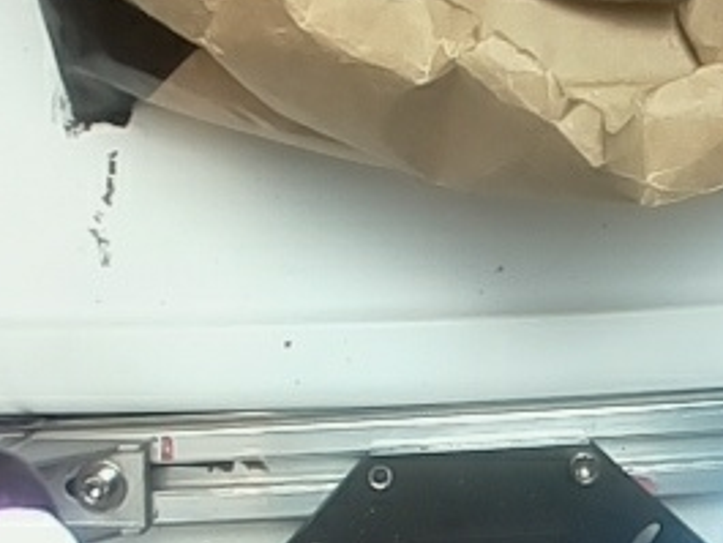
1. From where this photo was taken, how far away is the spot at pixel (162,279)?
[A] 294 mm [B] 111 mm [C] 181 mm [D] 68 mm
[A]
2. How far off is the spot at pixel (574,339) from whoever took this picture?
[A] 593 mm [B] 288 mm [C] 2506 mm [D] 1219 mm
[B]
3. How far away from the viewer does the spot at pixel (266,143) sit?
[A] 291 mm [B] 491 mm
[A]
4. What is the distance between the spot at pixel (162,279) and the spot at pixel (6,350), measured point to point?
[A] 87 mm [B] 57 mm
[B]
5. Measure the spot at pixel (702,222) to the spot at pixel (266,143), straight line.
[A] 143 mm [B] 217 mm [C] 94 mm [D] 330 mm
[A]
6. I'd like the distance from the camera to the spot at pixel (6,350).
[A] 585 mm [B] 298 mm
[B]
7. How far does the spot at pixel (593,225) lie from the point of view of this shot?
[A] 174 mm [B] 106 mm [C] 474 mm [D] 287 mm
[D]
